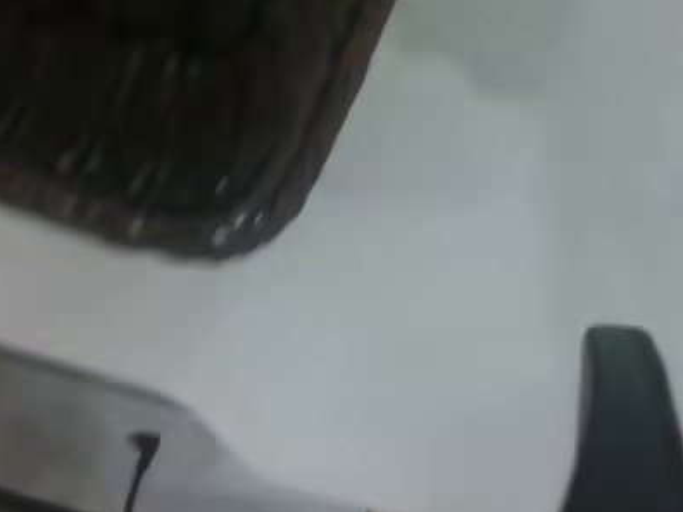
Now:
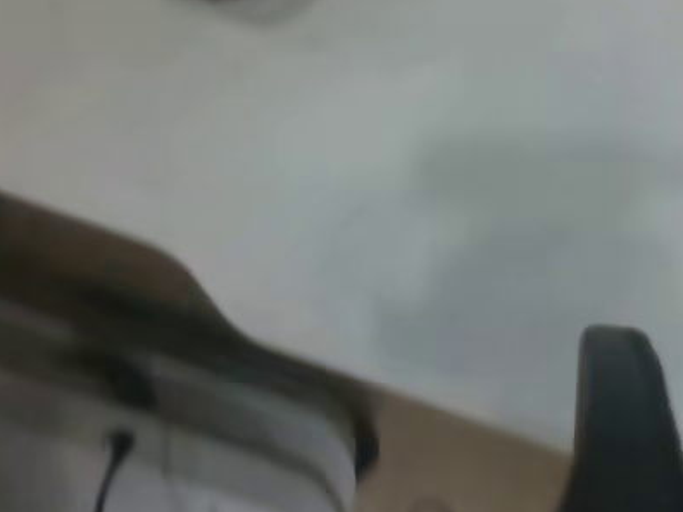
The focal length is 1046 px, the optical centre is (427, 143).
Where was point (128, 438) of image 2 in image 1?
[151, 440]
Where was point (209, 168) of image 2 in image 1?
[206, 319]
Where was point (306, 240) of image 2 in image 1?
[317, 391]
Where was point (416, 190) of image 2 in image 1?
[438, 340]
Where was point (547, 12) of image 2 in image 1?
[594, 150]
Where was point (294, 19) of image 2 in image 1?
hidden
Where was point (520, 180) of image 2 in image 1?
[555, 330]
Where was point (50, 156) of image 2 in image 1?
[28, 308]
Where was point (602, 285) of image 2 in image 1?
hidden
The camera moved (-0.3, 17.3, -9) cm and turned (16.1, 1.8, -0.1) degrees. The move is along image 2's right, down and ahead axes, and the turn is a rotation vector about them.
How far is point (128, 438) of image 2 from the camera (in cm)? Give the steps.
In image 1: (151, 440)
Lens distortion: small
Without the rotation = (151, 440) rotated by (-16.1, -1.8, 0.1) degrees = (75, 800)
Parallax in y = 800 - 438 = 362 px
Pixels from centre = 800 - 143 = 657 px
Depth = (focal length * move down - pixels from centre * move ahead) / parallax = (1046 * 17.3 - 657 * (-9)) / 362 = (18095.8 - (-5913)) / 362 = 24008.8 / 362 = 66.3 cm
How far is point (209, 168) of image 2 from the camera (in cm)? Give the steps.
In image 1: (206, 319)
Lens distortion: small
Without the rotation = (206, 319) rotated by (-16.1, -1.8, 0.1) degrees = (148, 648)
Parallax in y = 648 - 168 = 480 px
Pixels from centre = 648 - 143 = 505 px
Depth = (focal length * move down - pixels from centre * move ahead) / parallax = (1046 * 17.3 - 505 * (-9)) / 480 = (18095.8 - (-4545)) / 480 = 22640.8 / 480 = 47.2 cm
